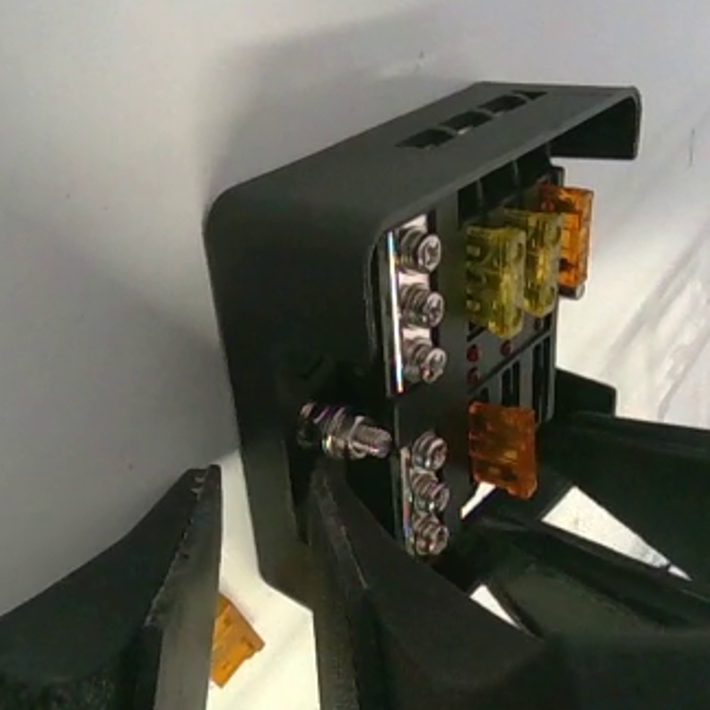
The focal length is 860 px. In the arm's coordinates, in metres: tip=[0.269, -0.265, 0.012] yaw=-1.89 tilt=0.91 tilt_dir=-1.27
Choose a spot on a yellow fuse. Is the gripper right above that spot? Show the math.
Yellow fuse: pixel (542, 226)
Going straight down, the gripper lands at: (226, 477)
Offset right in the picture ≈ 0.050 m
Offset up in the picture ≈ 0.041 m
Picture right, in the arm's axes = (cos(yaw), sin(yaw)) = (cos(-1.89), sin(-1.89)) = (-0.314, -0.949)
Picture up, in the arm's axes = (-sin(yaw), cos(yaw)) = (0.949, -0.314)
Move = offset right × picture right + offset up × picture up = 0.050 × (-0.314, -0.949) + 0.041 × (0.949, -0.314) = (0.023, -0.060) m
Target = tip + move = (0.269, -0.265) + (0.023, -0.060) = (0.292, -0.325) m
Distance to move = √(0.023² + (-0.060)²) = 0.064 m
Lined up (within 0.02 m)? 0.064 ≥ 0.02, so no
